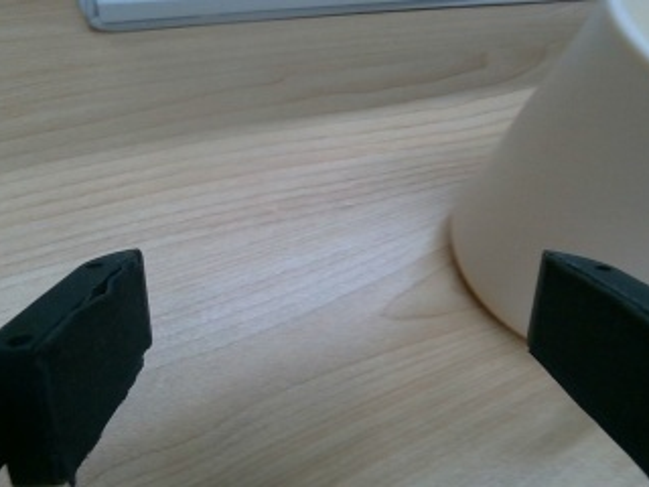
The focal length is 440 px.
The mug near (x=613, y=173) and point (x=171, y=412) are 13 centimeters apart.
Point (x=463, y=86) and point (x=370, y=128) are 7 centimeters apart.
Point (x=27, y=51) and point (x=297, y=382) are 19 centimeters apart.
